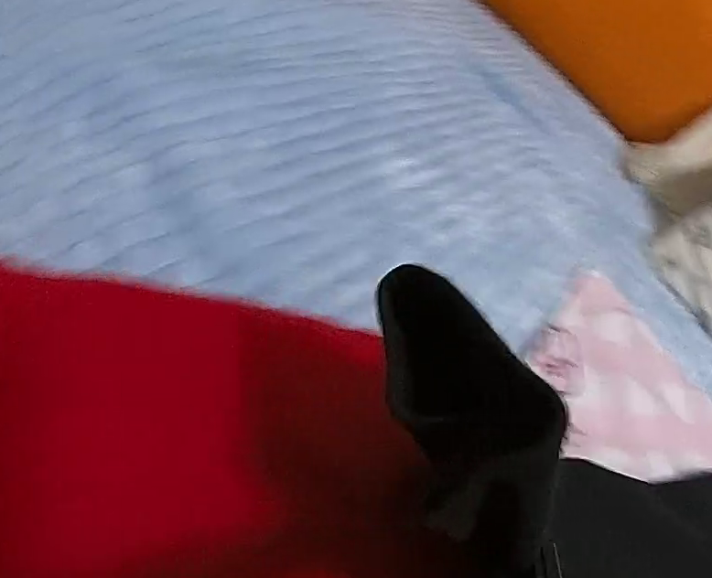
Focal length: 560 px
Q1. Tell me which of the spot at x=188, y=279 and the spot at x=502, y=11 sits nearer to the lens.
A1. the spot at x=188, y=279

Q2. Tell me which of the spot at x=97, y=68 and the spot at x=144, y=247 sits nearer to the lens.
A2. the spot at x=144, y=247

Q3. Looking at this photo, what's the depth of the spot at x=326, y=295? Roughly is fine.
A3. 29 centimeters

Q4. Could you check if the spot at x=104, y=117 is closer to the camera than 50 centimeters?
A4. yes

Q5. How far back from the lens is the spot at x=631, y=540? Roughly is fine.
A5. 29 centimeters

